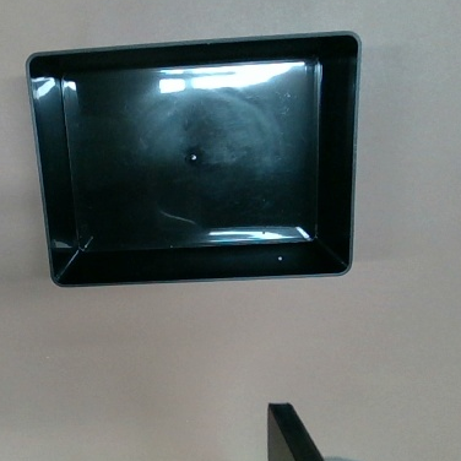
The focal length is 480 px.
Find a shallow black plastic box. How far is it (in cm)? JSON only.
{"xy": [196, 160], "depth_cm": 57.5}
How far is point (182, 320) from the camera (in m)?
0.630
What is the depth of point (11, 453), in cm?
70.0
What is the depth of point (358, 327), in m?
0.620
